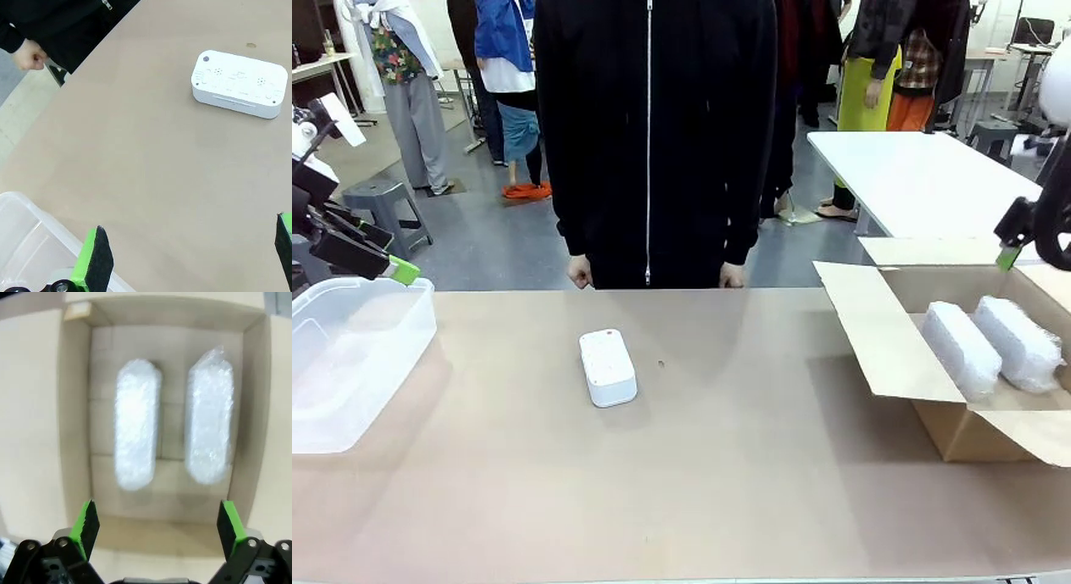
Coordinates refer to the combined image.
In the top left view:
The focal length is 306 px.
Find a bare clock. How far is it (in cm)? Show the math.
Pixel: (238, 84)
Endpoints: (192, 72), (285, 95)
Apparent span = sqrt((285 - 192)**2 + (95 - 72)**2) = 96 px
Physical span ~ 13.8 cm
Depth = focal length * physical span / apparent span = 306 * 13.8 / 96 = 44.0 cm
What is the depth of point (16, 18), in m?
0.54
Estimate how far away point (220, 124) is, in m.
0.46
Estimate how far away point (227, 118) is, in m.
0.46
